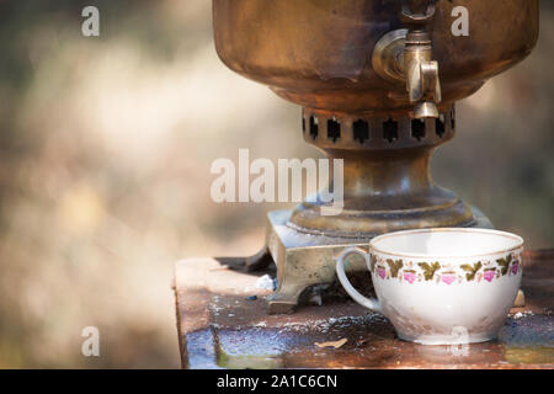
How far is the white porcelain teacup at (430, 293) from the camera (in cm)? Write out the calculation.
Endpoints: (338, 279), (521, 279)
True size ≈ 13.2 cm
Apparent size = 521 - 338 = 183 px
Focal length ≈ 3980 px
Distance = focal length * true size / apparent size = 3980 * 13.2 / 183 = 287.1 cm
